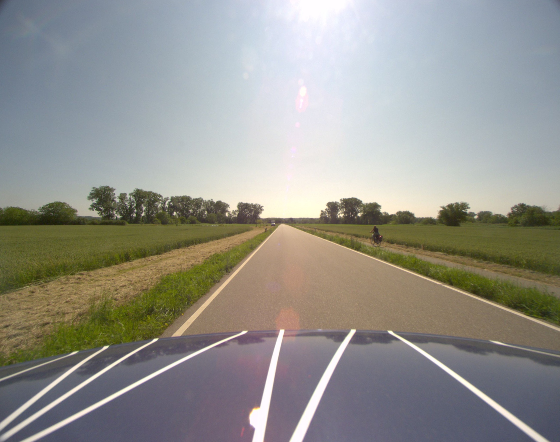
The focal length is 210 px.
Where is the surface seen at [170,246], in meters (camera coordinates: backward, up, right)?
(-15.13, -1.80, -7.83)

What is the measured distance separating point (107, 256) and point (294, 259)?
910cm

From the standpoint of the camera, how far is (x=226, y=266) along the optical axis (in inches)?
281

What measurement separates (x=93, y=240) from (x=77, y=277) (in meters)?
17.0

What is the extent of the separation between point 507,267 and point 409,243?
24.6 ft

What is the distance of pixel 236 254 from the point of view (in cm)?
996

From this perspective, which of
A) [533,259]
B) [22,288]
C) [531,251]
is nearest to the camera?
[22,288]

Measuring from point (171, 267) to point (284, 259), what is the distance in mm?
5269

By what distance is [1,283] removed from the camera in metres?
6.16

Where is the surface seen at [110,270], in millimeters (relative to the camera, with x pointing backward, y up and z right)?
(-9654, -2246, -7717)

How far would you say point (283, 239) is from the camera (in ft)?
66.3

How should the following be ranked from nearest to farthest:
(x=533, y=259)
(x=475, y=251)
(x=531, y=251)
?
(x=533, y=259)
(x=475, y=251)
(x=531, y=251)

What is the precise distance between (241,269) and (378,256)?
6.29 m

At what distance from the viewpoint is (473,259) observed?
10.4m

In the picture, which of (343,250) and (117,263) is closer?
(117,263)

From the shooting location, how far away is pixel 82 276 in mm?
8256

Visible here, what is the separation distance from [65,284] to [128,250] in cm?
535

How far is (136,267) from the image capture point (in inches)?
417

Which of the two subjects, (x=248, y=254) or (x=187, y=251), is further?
(x=187, y=251)

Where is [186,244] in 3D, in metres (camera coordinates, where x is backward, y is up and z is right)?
(-17.73, -1.98, -7.82)

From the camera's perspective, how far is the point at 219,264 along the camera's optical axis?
773cm

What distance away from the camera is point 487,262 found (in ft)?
31.7
